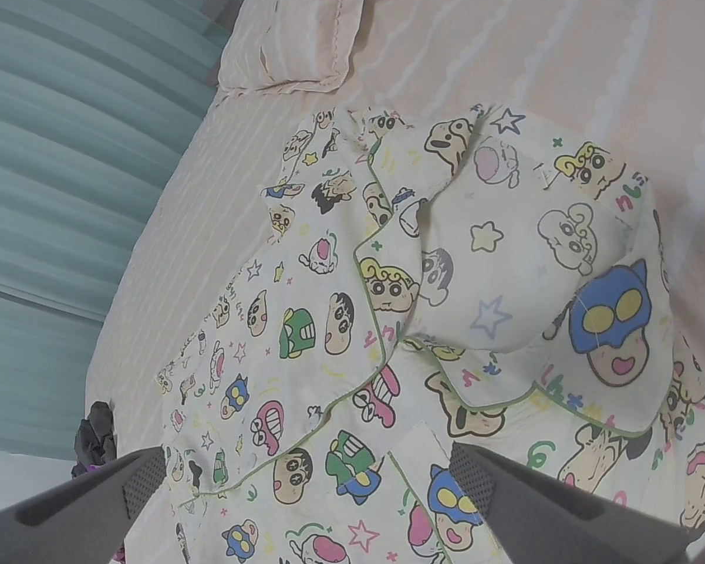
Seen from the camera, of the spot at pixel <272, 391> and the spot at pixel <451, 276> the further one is the spot at pixel <272, 391>.
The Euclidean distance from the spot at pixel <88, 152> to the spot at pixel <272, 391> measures 150 centimetres.
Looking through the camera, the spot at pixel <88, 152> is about 100 centimetres away.
